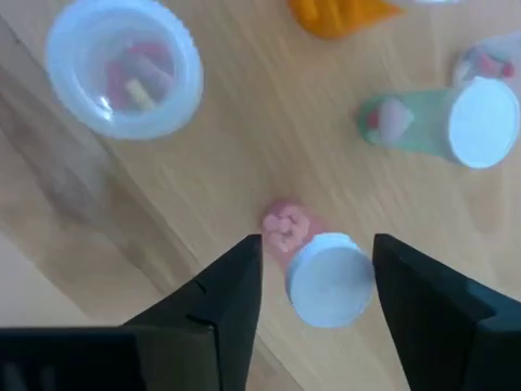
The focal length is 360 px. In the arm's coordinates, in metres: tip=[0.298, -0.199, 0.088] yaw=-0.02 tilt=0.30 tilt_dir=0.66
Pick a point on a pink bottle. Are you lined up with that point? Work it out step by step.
Pink bottle: pixel (325, 264)
Spot straight below the gripper: (328, 255)
Gap right in the picture ≈ -0.004 m
Gap up in the picture ≈ 0.001 m
Picture right, in the arm's axes = (cos(yaw), sin(yaw)) = (cos(-0.02), sin(-0.02)) = (1.000, -0.020)
Picture up, in the arm's axes = (-sin(yaw), cos(yaw)) = (0.020, 1.000)
Move = gap right × picture right + gap up × picture up = -0.004 × (1.000, -0.020) + 0.001 × (0.020, 1.000) = (-0.004, 0.001) m
Target = tip + move = (0.298, -0.199) + (-0.004, 0.001) = (0.294, -0.198) m
Distance to move = √((-0.004)² + 0.001²) = 0.004 m
Lined up (within 0.02 m)? 0.004 < 0.02, so yes
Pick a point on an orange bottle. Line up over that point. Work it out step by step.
Orange bottle: pixel (330, 17)
Spot straight below the gripper: (328, 255)
Gap right in the picture ≈ 0.013 m
Gap up in the picture ≈ 0.080 m
Picture right, in the arm's axes = (cos(yaw), sin(yaw)) = (cos(-0.02), sin(-0.02)) = (1.000, -0.020)
Picture up, in the arm's axes = (-sin(yaw), cos(yaw)) = (0.020, 1.000)
Move = gap right × picture right + gap up × picture up = 0.013 × (1.000, -0.020) + 0.080 × (0.020, 1.000) = (0.015, 0.080) m
Target = tip + move = (0.298, -0.199) + (0.015, 0.080) = (0.313, -0.119) m
Distance to move = √(0.015² + 0.080²) = 0.081 m
Lined up before moving (within 0.02 m)? 0.081 ≥ 0.02, so no
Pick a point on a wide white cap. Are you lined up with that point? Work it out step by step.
Wide white cap: pixel (484, 104)
Spot straight below the gripper: (328, 255)
Gap right in the picture ≈ 0.043 m
Gap up in the picture ≈ 0.045 m
Picture right, in the arm's axes = (cos(yaw), sin(yaw)) = (cos(-0.02), sin(-0.02)) = (1.000, -0.020)
Picture up, in the arm's axes = (-sin(yaw), cos(yaw)) = (0.020, 1.000)
Move = gap right × picture right + gap up × picture up = 0.043 × (1.000, -0.020) + 0.045 × (0.020, 1.000) = (0.044, 0.044) m
Target = tip + move = (0.298, -0.199) + (0.044, 0.044) = (0.342, -0.155) m
Distance to move = √(0.044² + 0.044²) = 0.062 m
Lined up (within 0.02 m)? 0.062 ≥ 0.02, so no
